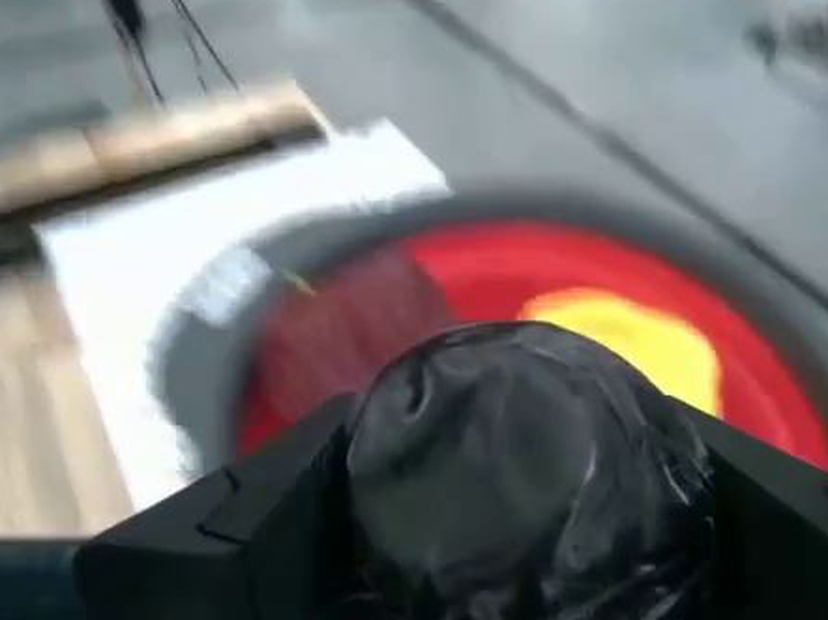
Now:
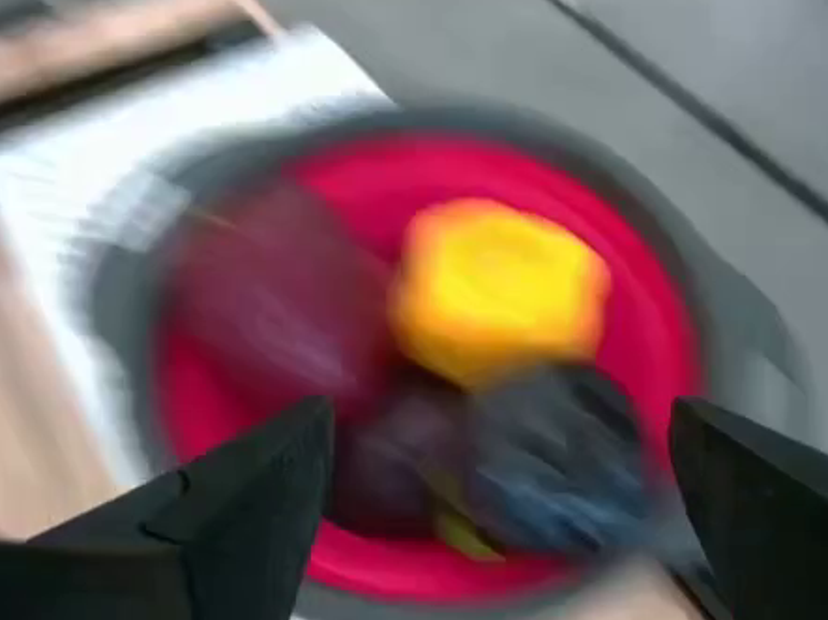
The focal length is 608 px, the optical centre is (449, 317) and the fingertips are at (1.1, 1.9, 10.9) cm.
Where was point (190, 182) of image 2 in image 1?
[281, 253]
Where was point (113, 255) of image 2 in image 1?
[189, 320]
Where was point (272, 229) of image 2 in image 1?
[374, 301]
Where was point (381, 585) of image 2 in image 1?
out of view
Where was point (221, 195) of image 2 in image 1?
[320, 265]
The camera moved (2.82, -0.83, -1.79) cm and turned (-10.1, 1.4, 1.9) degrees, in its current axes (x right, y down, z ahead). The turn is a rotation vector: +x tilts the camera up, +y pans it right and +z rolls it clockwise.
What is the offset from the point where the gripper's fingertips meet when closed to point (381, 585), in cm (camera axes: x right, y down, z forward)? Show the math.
In image 1: out of view, so can't triangulate
Depth ≈ 16.4 cm
Right of the camera = (x − centre x) × depth ÷ focal length = (381 − 449) × 16.4 ÷ 608 = -1.8 cm
Down from the camera = (y − centre y) × depth ÷ focal length = (585 − 317) × 16.4 ÷ 608 = 7.2 cm
From the fingertips = (right, down, depth) − fingertips = (-1.8, 7.2, 16.4) − (1.1, 1.9, 10.9) = (-2.9, 5.3, 5.5) cm
Is that point where the fingertips would close? no
